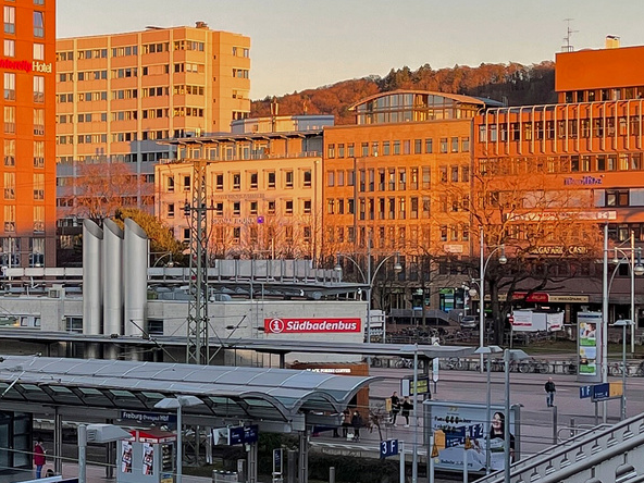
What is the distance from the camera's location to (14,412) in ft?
151

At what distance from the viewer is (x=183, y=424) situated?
4112 cm

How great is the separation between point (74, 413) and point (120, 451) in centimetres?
167

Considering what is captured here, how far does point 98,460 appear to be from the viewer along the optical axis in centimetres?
4982

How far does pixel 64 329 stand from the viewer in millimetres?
69346

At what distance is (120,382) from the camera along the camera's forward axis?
40.8 metres

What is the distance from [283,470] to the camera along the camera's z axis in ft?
155

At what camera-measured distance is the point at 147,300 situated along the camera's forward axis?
68851 mm

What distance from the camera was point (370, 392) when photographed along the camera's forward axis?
7235 centimetres

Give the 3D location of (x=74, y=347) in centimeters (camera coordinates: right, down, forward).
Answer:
(-983, 422, 6438)

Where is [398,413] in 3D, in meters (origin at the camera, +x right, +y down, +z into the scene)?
(2.79, 6.49, 62.18)

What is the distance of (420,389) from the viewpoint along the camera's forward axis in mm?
53203

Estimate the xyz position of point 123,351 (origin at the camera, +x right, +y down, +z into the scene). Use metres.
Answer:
(-7.65, 4.27, 62.67)

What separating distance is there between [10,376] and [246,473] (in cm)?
717

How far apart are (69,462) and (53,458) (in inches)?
19.3
